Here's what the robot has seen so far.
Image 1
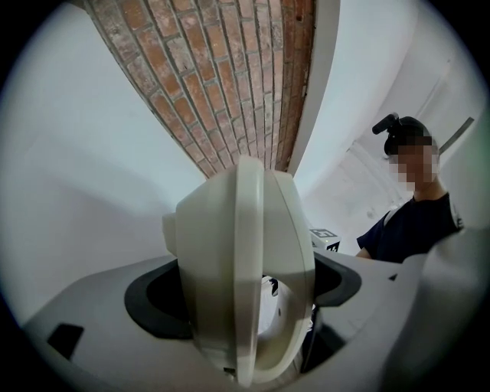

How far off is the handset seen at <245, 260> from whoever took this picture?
5.6 centimetres
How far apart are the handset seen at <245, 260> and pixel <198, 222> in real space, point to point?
3.5 centimetres
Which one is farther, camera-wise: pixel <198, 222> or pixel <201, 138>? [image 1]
pixel <201, 138>
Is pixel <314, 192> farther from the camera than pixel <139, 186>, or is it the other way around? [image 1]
pixel <314, 192>
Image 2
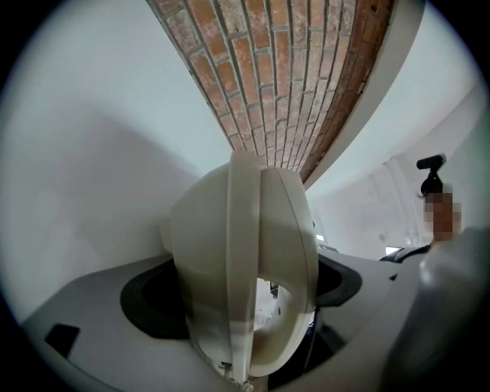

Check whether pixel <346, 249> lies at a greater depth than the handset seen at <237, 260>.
yes
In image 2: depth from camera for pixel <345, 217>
239.3 centimetres
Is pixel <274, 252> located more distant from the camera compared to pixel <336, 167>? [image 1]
no
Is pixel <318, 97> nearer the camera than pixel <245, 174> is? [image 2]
no
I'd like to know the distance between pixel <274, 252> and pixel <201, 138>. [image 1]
51.9 centimetres
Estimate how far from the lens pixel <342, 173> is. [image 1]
212.3 centimetres
